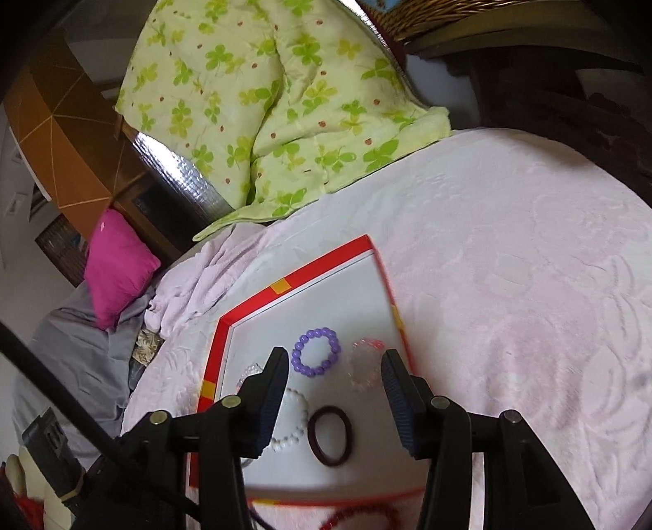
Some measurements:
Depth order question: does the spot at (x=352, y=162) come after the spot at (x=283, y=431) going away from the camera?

yes

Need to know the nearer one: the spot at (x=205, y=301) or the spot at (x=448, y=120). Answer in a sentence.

For the spot at (x=205, y=301) versus the spot at (x=448, y=120), closer to the camera is the spot at (x=448, y=120).

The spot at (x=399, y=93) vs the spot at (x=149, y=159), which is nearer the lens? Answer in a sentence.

Between the spot at (x=399, y=93) and the spot at (x=149, y=159), the one closer to the camera is the spot at (x=399, y=93).

